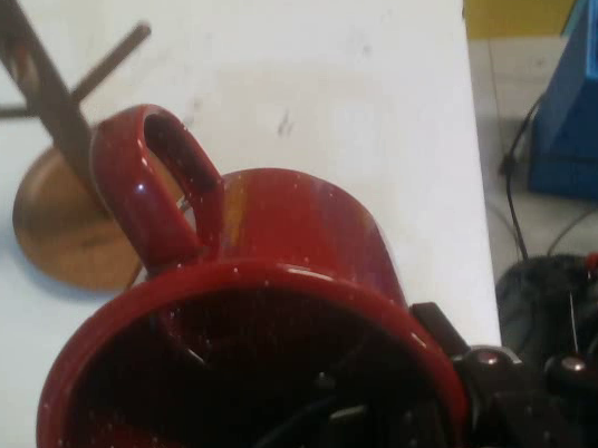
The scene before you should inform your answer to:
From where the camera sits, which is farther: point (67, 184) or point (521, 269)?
point (521, 269)

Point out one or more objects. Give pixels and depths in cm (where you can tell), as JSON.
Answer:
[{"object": "mug tree", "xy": [47, 173], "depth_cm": 52.2}, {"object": "red mug", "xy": [270, 328]}]

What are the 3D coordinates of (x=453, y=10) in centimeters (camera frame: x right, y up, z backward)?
(13.6, 18.8, -59.9)

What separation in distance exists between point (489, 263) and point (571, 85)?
58.1cm

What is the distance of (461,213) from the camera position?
509 mm

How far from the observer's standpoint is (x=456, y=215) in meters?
0.508

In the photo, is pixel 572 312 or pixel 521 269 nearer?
pixel 572 312

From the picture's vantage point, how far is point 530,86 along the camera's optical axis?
4.076 ft

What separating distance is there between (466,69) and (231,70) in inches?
7.82

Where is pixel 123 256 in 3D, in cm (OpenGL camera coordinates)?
(-12.8, -2.4, -49.2)

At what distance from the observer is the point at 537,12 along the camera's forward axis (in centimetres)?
121.5

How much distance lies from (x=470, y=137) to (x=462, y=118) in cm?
1.9

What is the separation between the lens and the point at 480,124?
1.218 m

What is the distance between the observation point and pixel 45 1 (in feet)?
2.047

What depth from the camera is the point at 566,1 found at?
1.187m

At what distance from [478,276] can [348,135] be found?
153mm

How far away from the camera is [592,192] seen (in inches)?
43.83

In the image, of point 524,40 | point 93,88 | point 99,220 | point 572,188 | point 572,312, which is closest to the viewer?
point 93,88
